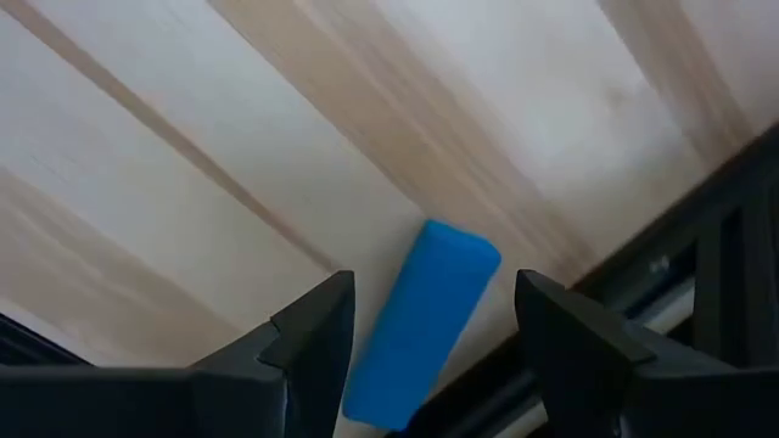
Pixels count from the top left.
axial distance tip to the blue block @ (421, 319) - 30 mm
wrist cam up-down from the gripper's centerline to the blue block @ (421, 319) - 31 mm down
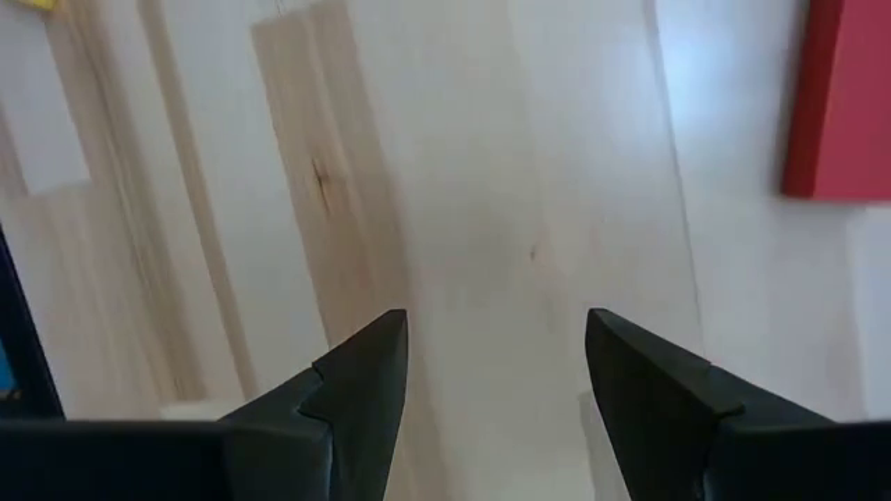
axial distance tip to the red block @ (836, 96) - 27 mm
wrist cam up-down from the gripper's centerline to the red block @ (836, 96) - 53 mm up
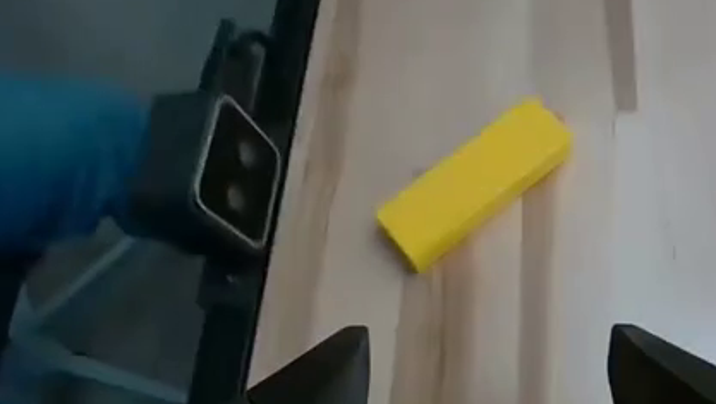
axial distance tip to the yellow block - 102 mm
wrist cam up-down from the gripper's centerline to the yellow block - 10 mm up
